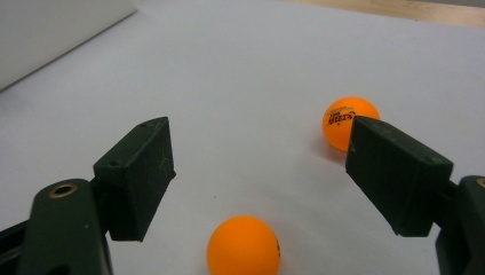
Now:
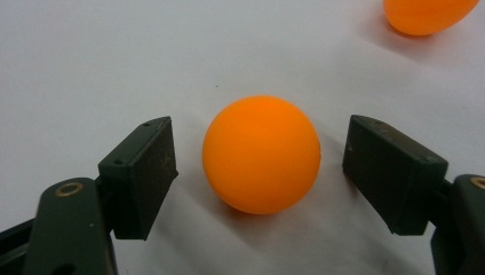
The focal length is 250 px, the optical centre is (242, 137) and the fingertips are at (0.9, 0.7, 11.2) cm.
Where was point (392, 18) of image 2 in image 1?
[331, 140]
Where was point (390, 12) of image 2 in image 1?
[330, 135]
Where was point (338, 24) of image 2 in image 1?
[297, 143]
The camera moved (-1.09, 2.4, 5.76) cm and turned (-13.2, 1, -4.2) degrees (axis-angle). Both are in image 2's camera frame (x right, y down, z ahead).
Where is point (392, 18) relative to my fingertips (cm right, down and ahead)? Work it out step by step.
Same point in image 1: (331, 140)
Lens distortion: small
With the camera's turn undone = (331, 140) rotated by (13.2, -1, 4.2) degrees = (330, 88)
Disparity in y = 88 - 18 = 70 px
Pixels from centre = 88 - 137 = -49 px
Depth = (focal length × move down - pixels from centre × move ahead) / disparity = (250 × 2.4 - (-49) × 5.76) / 70 = (600 - (-282.24)) / 70 = 882.24 / 70 = 12.6 cm
Right of the camera = (x - centre x) × depth / focal length = (392 - 242) × 12.6 / 250 = 7.6 cm
Down from the camera = (y - centre y) × depth / focal length = (18 - 137) × 12.6 / 250 = -6.0 cm
From the fingertips = (right, down, depth) - fingertips = (7.6, -6.0, 12.6) - (0.9, 0.7, 11.2) = (6.7, -6.7, 1.4) cm
Is that point where the fingertips would close? no
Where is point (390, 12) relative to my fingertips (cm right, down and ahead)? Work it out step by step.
Same point in image 1: (330, 135)
Lens distortion: small
With the camera's turn undone = (330, 135) rotated by (13.2, -1, 4.2) degrees = (329, 83)
Disparity in y = 83 - 12 = 71 px
Pixels from centre = 83 - 137 = -54 px
Depth = (focal length × move down - pixels from centre × move ahead) / disparity = (250 × 2.4 - (-54) × 5.76) / 71 = (600 - (-311.04)) / 71 = 911.04 / 71 = 12.8 cm
Right of the camera ≈ 7.7 cm
Down from the camera ≈ -6.5 cm
From the fingertips = (right, down, depth) - fingertips = (7.7, -6.5, 12.8) - (0.9, 0.7, 11.2) = (6.8, -7.2, 1.6) cm
Is that point where the fingertips would close? no
